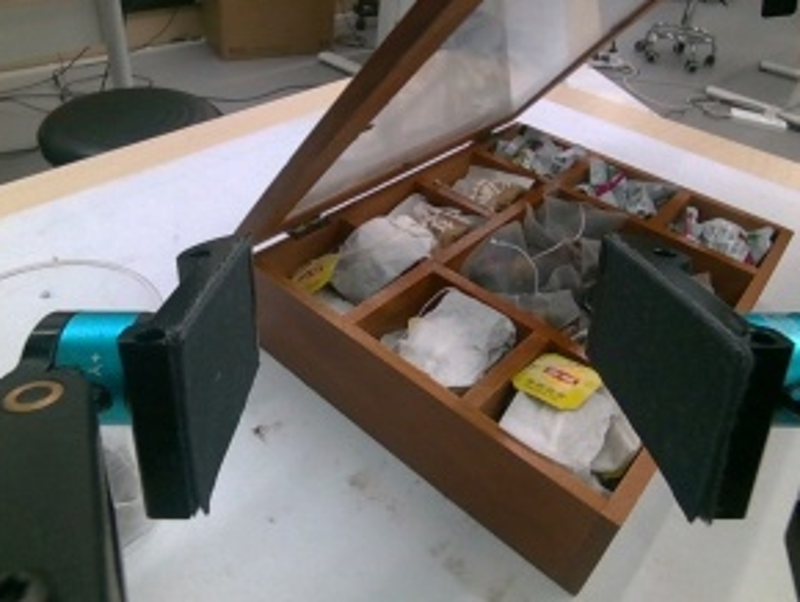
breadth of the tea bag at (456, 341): 36 mm
